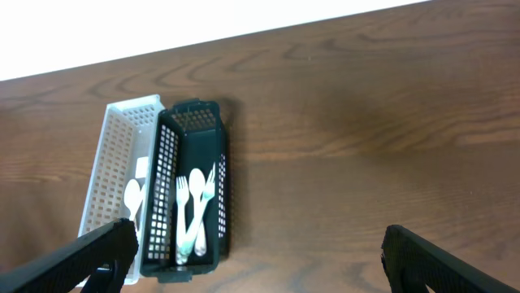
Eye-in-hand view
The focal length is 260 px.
(1) I'd like the distance from the camera to the spoon at <197, 182>.
Solution: 51.3cm
(2) left or right of the gripper, the spoon at <197, 182>?
Solution: left
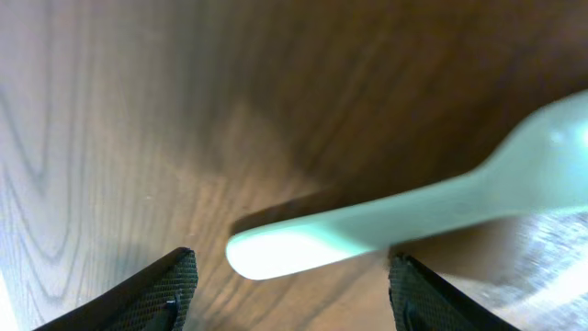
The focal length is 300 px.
(3) I'd like the distance from the camera to the white spoon at <529, 180>.
Solution: 6.9cm
(4) left or right of the gripper, the white spoon at <529, 180>?
Solution: right
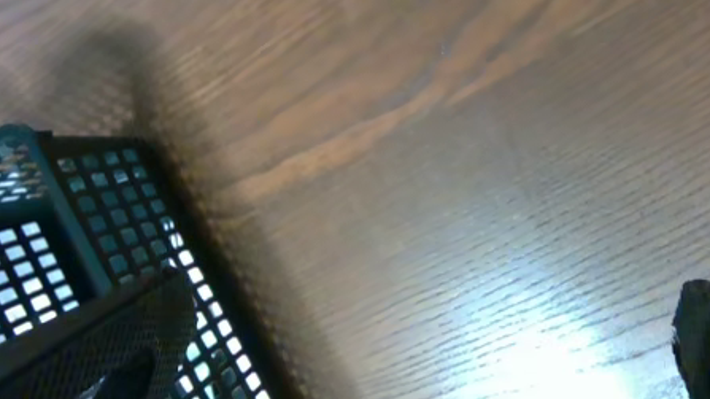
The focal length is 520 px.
(5) I'd like the distance from the camera to the basket at <83, 196>.
Solution: 27.4cm
(6) left or right of the gripper, the basket at <83, 196>?
Solution: left
